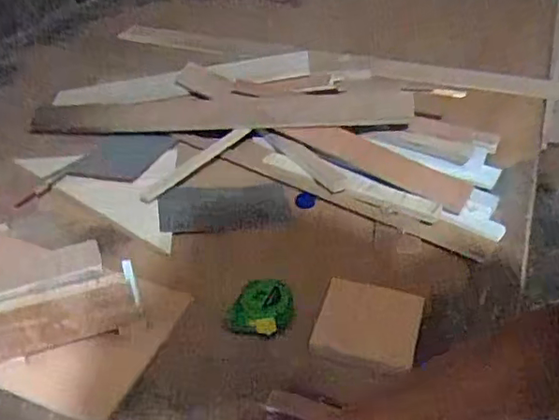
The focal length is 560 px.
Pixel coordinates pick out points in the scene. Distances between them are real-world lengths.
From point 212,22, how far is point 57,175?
0.598m

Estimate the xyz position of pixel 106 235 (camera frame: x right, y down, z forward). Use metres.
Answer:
(-0.249, 0.037, 0.824)

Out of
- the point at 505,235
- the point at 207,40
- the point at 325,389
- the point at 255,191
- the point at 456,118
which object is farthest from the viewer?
the point at 207,40

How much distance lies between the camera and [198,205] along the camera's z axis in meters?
0.860

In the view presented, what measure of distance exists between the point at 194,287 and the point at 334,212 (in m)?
0.233

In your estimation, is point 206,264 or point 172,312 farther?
point 206,264

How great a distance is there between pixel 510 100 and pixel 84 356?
0.931m

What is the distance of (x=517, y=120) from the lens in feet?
3.829

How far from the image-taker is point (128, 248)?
2.618ft

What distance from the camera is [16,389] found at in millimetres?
629

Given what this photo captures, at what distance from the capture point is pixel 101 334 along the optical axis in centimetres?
65.2

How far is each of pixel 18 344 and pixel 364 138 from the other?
56.9 cm

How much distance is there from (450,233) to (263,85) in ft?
1.398

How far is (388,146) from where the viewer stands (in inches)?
35.20

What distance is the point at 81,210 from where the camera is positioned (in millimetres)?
864

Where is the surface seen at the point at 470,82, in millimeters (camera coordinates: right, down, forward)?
(397, -265, 1144)

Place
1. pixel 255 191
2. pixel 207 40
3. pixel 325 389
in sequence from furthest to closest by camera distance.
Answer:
pixel 207 40 > pixel 255 191 > pixel 325 389

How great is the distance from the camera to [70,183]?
35.29 inches

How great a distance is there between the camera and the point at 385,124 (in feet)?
2.934

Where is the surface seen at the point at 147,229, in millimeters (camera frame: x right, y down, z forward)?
(-188, 27, 815)

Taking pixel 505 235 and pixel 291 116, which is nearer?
pixel 505 235

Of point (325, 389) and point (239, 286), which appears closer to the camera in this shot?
point (325, 389)

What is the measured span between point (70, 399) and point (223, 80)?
1.973ft
